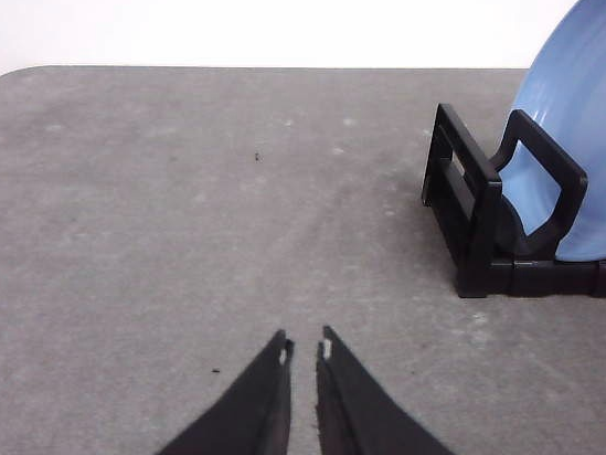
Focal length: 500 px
> What depth would a depth sensor at the camera report for the point at (435, 215)? Answer in a sentence.
The depth of the point at (435, 215) is 0.386 meters.
> More than 0.8 meters between the camera and the point at (172, 173)? True or false?
false
> Next, the distance between the point at (172, 173) and the point at (190, 107). Answer in a sentence.
The direct distance between the point at (172, 173) and the point at (190, 107) works out to 0.165 meters.
